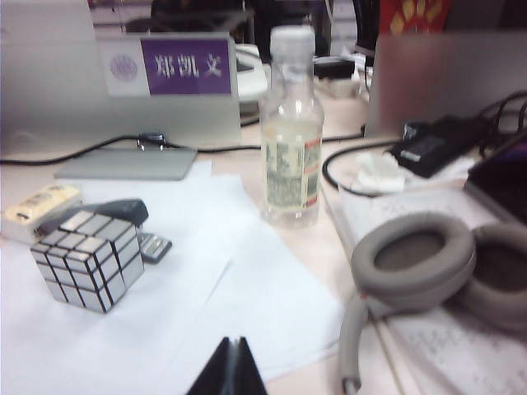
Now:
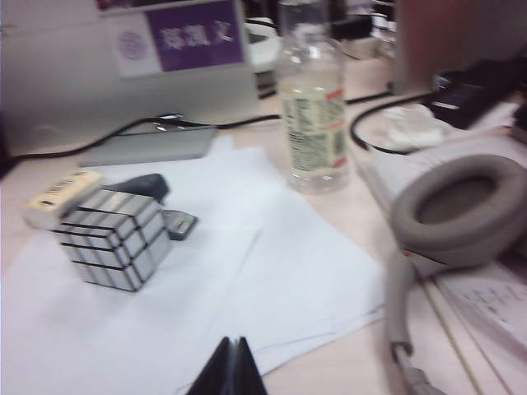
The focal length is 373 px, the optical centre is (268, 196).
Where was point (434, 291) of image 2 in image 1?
[384, 331]
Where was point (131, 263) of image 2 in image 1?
[104, 286]
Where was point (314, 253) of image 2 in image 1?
[281, 286]
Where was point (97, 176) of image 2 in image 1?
[75, 192]
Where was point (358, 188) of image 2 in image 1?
[326, 227]
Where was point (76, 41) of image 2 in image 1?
[67, 57]
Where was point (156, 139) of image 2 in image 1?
[137, 157]
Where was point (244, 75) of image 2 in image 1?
[229, 107]
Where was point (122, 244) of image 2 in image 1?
[97, 268]
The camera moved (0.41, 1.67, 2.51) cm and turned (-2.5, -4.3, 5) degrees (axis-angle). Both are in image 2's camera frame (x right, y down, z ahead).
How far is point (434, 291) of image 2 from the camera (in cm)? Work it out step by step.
Match in image 1: (384, 331)
Lens distortion: small
With the camera's turn undone = (384, 331) rotated by (2.5, 4.3, -5) degrees = (424, 304)
Disparity in y = 304 - 291 = 13 px
Pixels from centre = 304 - 196 = 108 px
Depth = (focal length × move down - pixels from centre × move ahead) / disparity = (373 × 1.67 - 108 × 2.51) / 13 = (622.91 - 271.08) / 13 = 351.83 / 13 = 27.1 cm
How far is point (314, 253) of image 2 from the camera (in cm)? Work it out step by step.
Match in image 1: (281, 286)
Lens distortion: small
With the camera's turn undone = (281, 286) rotated by (2.5, 4.3, -5) degrees = (316, 267)
Disparity in y = 267 - 253 = 14 px
Pixels from centre = 267 - 196 = 71 px
Depth = (focal length × move down - pixels from centre × move ahead) / disparity = (373 × 1.67 - 71 × 2.51) / 14 = (622.91 - 178.21) / 14 = 444.7 / 14 = 31.8 cm
